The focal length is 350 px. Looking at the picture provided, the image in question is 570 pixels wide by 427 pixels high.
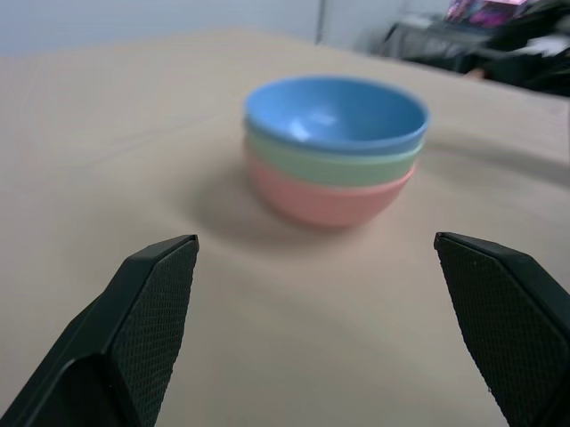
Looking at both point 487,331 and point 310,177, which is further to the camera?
point 310,177

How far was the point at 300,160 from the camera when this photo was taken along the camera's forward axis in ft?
0.701

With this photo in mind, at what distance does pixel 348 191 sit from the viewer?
21.9 centimetres

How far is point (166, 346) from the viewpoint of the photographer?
2.93 inches

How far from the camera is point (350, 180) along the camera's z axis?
21.4 cm

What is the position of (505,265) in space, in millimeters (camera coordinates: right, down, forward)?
(46, 11, 73)

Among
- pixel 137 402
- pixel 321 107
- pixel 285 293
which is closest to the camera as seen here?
pixel 137 402

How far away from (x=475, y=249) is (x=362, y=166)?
12.9cm

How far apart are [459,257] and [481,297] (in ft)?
0.048

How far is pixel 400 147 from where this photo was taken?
214mm

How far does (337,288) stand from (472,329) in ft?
0.413

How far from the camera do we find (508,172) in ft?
1.165

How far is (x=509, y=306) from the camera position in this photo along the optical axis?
6.9 centimetres

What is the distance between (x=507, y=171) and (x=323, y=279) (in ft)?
0.860

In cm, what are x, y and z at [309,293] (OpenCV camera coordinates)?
(1.4, 4.5, 20.3)

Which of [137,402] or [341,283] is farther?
[341,283]

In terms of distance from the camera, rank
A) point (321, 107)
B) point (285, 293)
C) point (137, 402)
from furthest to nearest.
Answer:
point (321, 107)
point (285, 293)
point (137, 402)

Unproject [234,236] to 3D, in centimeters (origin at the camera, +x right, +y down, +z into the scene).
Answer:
(-3.3, 1.4, 23.3)

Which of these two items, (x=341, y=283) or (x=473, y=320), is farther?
(x=341, y=283)

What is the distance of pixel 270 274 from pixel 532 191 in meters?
0.276

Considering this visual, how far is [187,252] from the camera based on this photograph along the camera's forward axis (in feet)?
0.306

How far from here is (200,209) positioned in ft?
0.835

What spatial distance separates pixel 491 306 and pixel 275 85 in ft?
0.815
